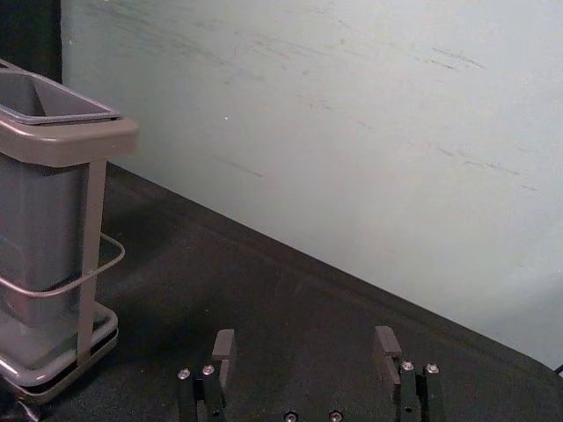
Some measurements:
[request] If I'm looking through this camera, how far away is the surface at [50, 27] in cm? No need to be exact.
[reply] 73 centimetres
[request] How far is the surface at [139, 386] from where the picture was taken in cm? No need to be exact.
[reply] 23 centimetres
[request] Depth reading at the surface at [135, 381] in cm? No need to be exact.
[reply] 23 centimetres
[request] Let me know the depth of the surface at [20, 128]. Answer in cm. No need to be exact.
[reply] 13 centimetres
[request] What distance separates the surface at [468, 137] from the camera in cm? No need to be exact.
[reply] 60 centimetres
